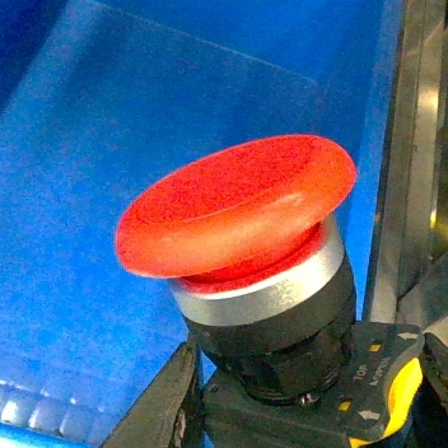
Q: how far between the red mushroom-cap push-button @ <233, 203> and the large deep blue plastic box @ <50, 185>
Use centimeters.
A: About 40.8 centimeters.
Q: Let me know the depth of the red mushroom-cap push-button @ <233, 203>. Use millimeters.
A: About 68 millimeters from the camera.
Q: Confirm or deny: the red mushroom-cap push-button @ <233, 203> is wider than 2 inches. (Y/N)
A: N.
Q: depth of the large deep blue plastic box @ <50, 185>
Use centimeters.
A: The camera is 43.2 centimeters from the large deep blue plastic box @ <50, 185>.
